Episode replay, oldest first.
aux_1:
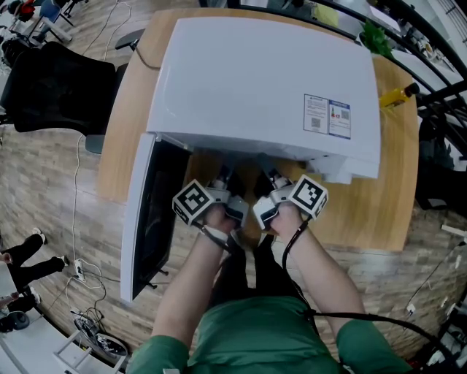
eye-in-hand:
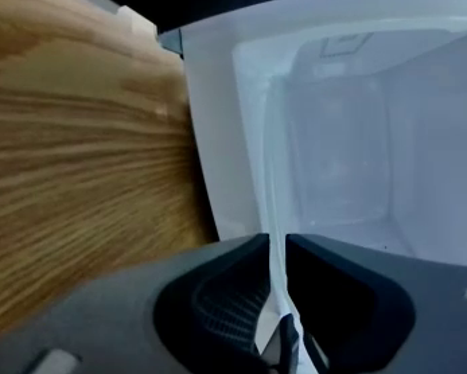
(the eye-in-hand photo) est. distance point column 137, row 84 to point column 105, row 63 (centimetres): 2.0
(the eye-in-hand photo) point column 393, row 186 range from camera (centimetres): 31.5
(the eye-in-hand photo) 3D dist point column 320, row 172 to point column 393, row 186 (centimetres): 14.7
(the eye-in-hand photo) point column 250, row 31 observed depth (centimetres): 7.7
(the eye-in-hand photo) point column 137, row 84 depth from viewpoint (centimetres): 8.9
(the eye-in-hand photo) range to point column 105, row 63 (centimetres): 7.1
